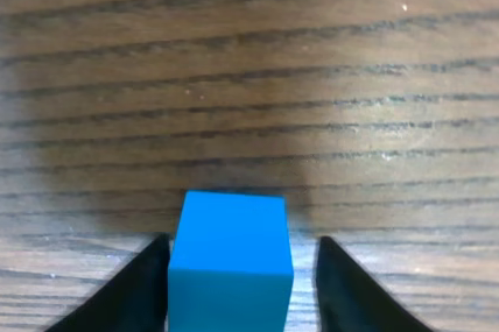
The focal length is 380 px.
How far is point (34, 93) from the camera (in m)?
0.09
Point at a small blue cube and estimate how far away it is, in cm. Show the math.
Location: (230, 274)
Endpoints: (170, 262), (290, 262)
Size in pixels = 290 - 170 = 120 px
Physical size ≈ 2.5 cm
Depth = focal length * physical size / size in pixels = 380 * 2.5 / 120 = 7.9 cm
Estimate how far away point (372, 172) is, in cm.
10.1
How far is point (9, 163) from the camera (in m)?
0.10
